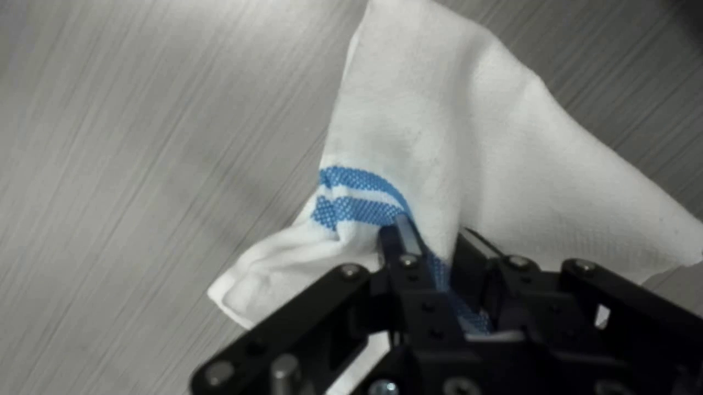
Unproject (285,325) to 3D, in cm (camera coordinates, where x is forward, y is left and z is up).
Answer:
(9.6, 1.6, -3.0)

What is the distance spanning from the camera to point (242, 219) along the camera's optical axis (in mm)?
186

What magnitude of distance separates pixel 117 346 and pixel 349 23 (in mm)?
204

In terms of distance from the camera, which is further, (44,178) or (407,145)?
(44,178)

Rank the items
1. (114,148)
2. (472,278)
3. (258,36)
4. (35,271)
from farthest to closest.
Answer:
(35,271), (114,148), (258,36), (472,278)

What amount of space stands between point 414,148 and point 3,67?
18.1cm

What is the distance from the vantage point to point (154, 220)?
0.627 ft

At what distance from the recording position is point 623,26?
14.4cm

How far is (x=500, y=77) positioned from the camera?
14.0 cm

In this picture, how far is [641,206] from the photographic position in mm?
139

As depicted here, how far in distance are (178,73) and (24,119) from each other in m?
0.08

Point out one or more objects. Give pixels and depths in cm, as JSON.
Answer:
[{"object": "cloth", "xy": [409, 110], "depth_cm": 14.4}]

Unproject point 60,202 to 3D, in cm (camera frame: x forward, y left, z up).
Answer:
(19.4, 14.1, -0.2)

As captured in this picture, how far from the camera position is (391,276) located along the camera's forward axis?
0.12 meters

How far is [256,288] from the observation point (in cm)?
17.2

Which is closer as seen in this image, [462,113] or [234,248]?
[462,113]

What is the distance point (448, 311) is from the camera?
0.318 feet

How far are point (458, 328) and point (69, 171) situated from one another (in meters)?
0.19
